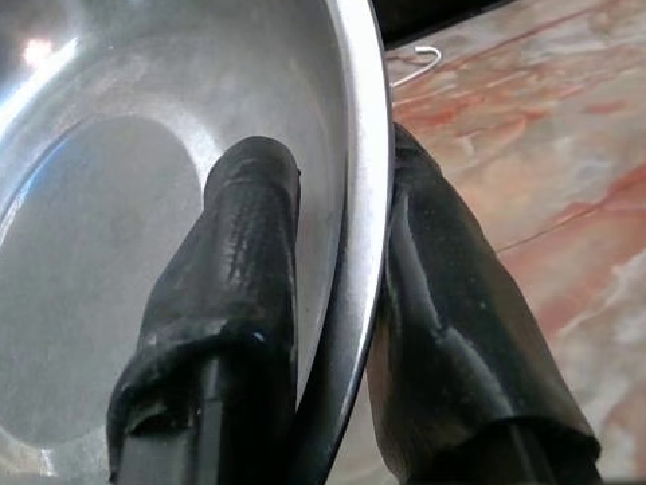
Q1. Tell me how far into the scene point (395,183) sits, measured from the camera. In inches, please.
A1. 2.9

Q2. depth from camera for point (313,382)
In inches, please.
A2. 2.6

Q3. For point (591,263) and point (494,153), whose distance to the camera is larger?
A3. point (494,153)

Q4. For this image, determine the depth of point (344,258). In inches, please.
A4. 2.6

